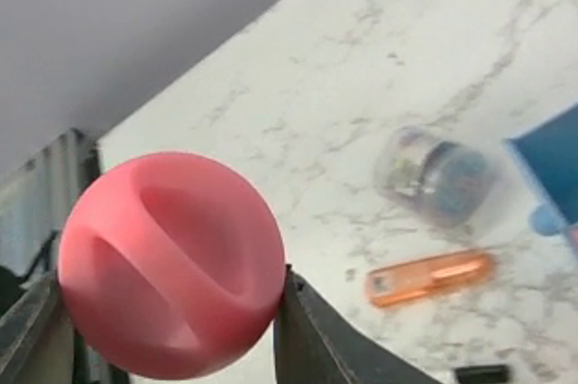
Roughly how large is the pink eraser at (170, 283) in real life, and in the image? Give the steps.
Physical size ≈ 4.0 cm
Edges: (170, 152), (170, 379)
Size in the image = 379 − 152 = 227 px
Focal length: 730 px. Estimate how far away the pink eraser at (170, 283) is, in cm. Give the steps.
Distance = focal length × physical size ÷ size in the image = 730 × 4.0 ÷ 227 = 12.9 cm
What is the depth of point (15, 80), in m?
0.85
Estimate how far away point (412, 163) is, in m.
0.48
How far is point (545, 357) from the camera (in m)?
0.42
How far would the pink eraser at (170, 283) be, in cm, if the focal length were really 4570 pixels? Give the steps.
Distance = focal length × physical size ÷ size in the image = 4570 × 4.0 ÷ 227 = 80.5 cm
